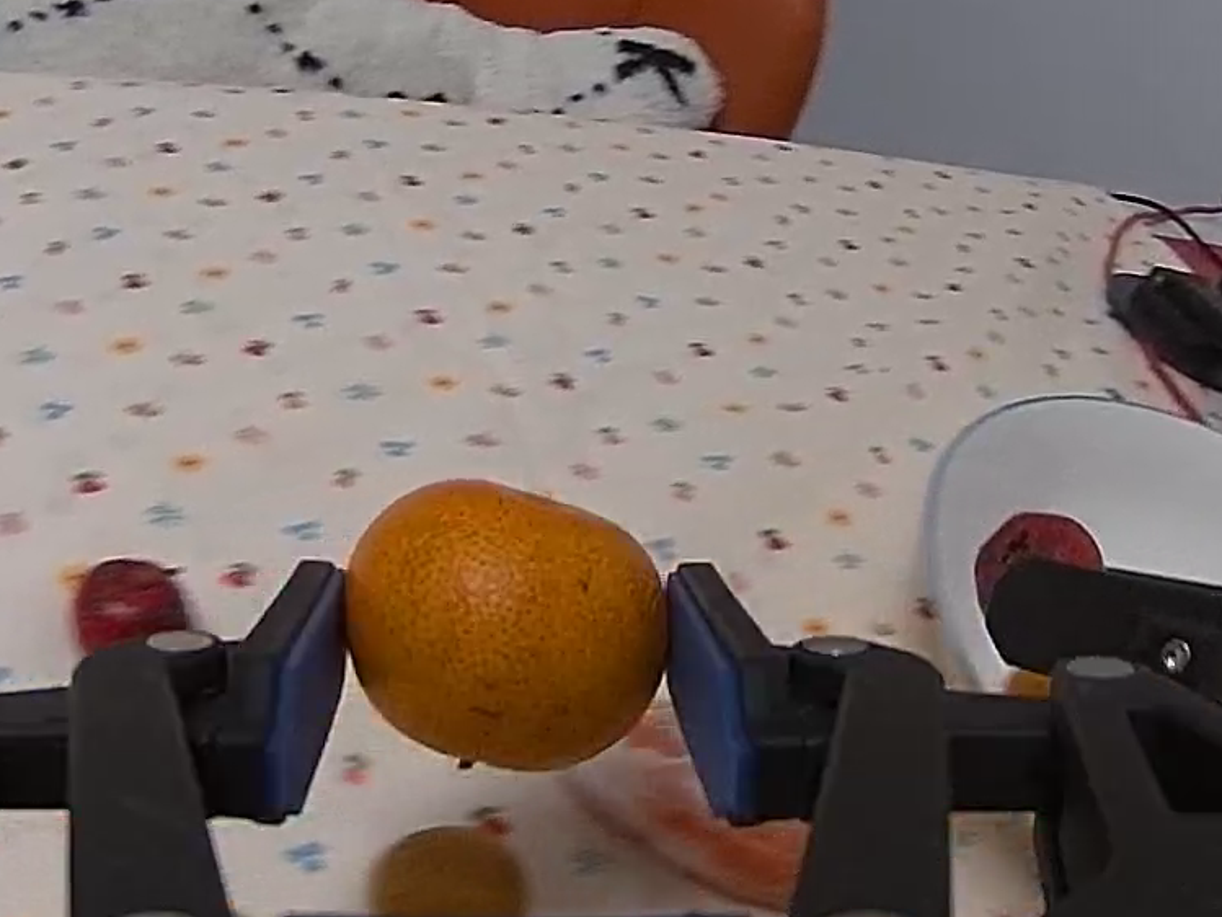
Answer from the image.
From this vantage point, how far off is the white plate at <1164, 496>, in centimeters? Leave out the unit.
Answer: 33.3
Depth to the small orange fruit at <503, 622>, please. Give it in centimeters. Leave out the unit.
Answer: 13.5
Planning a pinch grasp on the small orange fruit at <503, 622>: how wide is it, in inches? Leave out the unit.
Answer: 1.5
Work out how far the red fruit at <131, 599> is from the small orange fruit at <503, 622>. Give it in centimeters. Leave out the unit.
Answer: 12.1
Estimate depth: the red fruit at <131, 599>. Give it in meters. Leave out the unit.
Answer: 0.227
